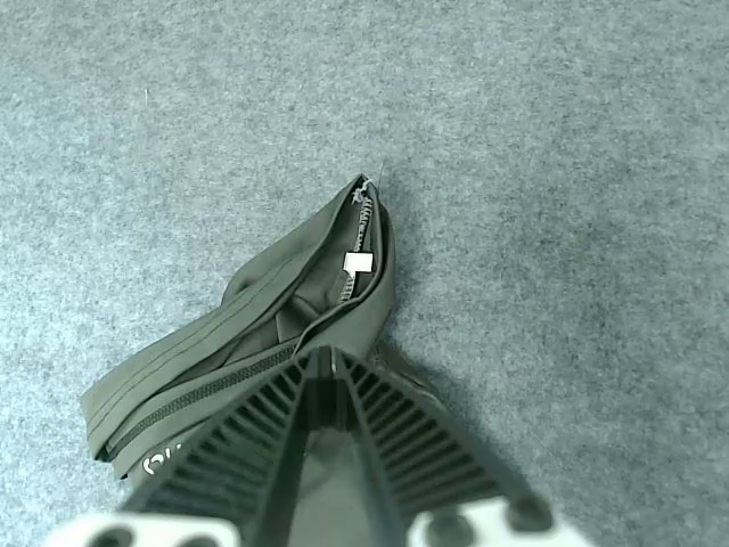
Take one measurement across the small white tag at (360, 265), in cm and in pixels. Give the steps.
True span ≈ 1.5 cm
Edges: (344, 264), (372, 266)
Span in the image = √((372 - 344)² + (266 - 264)²) = 28 px
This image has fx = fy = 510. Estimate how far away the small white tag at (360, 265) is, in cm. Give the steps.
Depth = focal length × true span / span in the image = 510 × 1.5 / 28 = 27.3 cm
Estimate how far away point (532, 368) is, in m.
0.30
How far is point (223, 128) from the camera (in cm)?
37.1
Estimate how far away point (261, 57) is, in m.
0.38
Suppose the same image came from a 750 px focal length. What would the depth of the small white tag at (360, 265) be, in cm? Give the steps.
Depth = focal length × true span / span in the image = 750 × 1.5 / 28 = 40.2 cm
